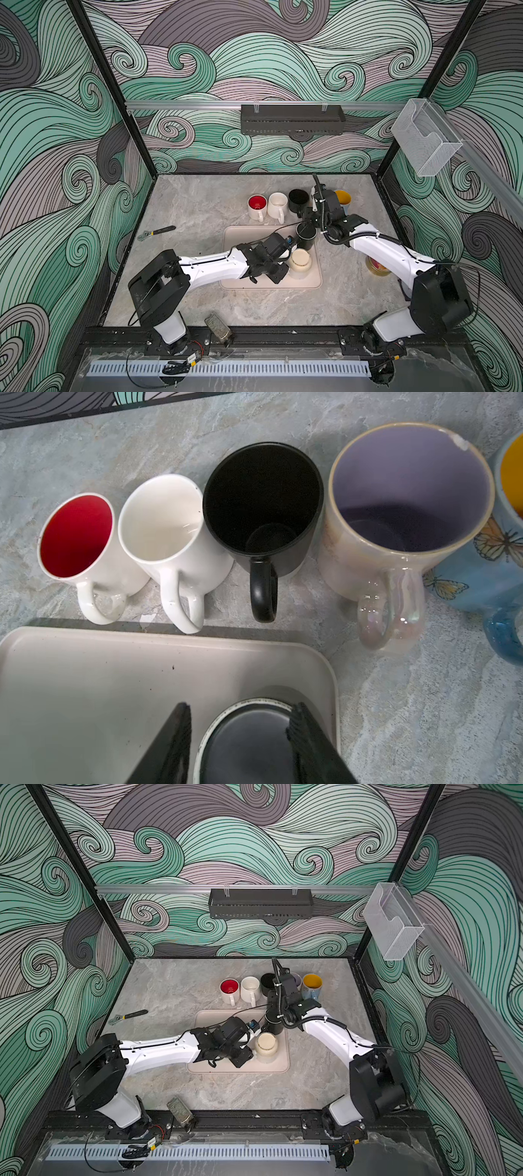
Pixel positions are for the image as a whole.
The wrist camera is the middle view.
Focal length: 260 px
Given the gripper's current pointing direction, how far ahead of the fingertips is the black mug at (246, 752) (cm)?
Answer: 2.1 centimeters along the approach axis.
